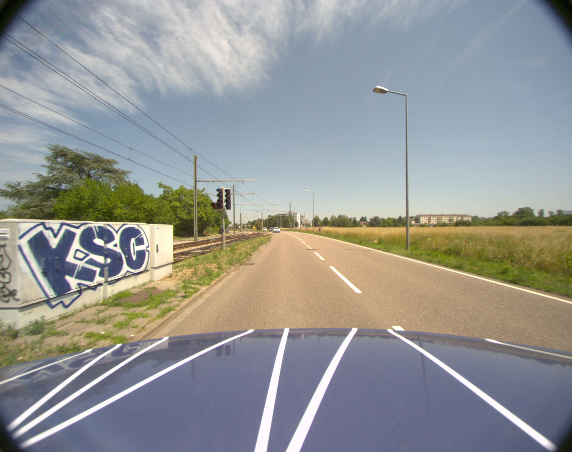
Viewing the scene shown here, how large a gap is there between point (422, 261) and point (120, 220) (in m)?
25.9

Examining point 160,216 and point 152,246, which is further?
point 160,216

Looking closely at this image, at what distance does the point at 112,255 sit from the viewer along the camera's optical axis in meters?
3.84

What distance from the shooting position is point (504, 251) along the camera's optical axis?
7.07 m

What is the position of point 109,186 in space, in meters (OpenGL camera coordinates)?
(-19.32, 4.48, -21.79)

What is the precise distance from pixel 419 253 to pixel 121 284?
38.5ft

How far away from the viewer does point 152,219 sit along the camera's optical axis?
25.4 m

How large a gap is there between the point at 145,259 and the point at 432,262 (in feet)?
32.3

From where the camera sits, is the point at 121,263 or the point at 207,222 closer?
the point at 121,263

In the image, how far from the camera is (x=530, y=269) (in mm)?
5864

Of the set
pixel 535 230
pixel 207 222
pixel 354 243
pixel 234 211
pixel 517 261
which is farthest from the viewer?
pixel 234 211

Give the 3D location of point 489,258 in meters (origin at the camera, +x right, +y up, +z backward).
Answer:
(7.20, -1.07, -7.15)

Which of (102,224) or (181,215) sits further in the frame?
(181,215)

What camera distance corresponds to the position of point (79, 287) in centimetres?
323

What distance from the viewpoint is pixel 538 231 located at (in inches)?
406

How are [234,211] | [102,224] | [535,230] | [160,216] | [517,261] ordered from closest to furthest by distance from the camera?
[517,261] < [535,230] < [102,224] < [160,216] < [234,211]

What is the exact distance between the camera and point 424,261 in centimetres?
835

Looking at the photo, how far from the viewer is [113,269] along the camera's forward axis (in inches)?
152

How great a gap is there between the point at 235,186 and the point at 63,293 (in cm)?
5059

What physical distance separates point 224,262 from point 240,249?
479 cm

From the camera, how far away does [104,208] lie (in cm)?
1967

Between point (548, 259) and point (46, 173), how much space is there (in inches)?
1976

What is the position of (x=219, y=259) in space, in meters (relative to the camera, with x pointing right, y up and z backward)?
(-2.91, -1.35, -8.63)
